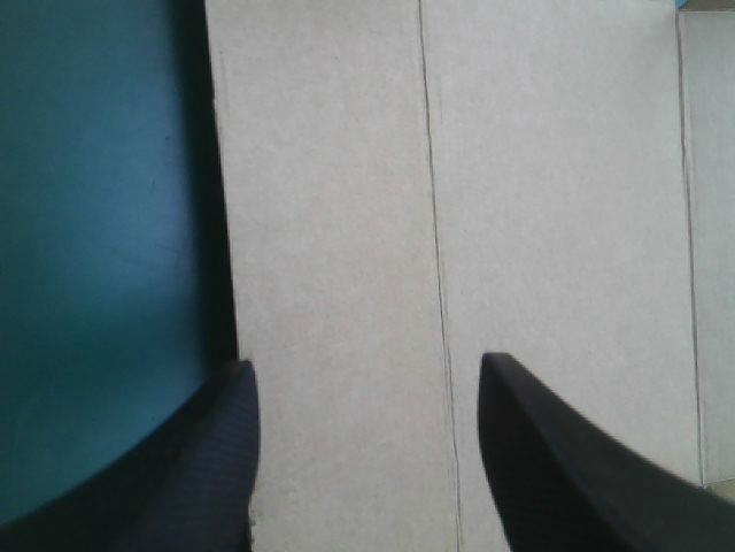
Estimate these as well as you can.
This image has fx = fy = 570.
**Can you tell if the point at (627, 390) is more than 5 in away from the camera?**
yep

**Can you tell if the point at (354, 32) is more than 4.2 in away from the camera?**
yep

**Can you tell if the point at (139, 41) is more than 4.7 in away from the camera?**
yep

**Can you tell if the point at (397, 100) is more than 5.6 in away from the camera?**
yep

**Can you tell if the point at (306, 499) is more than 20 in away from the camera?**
nope

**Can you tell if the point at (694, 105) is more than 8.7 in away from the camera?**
yep

